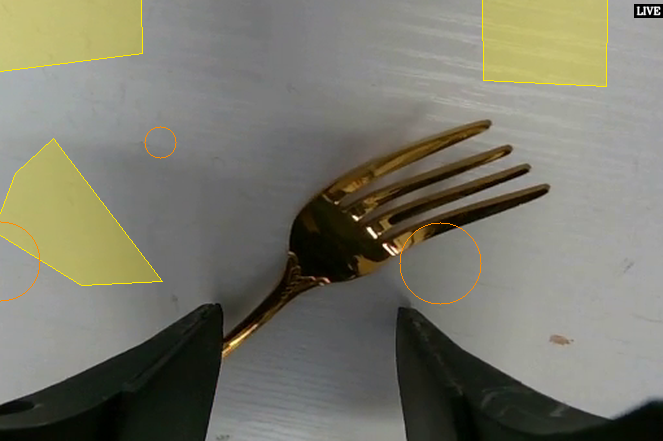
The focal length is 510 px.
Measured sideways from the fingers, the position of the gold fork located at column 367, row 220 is 0.016 meters right.
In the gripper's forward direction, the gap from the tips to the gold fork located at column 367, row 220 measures 0.008 meters.
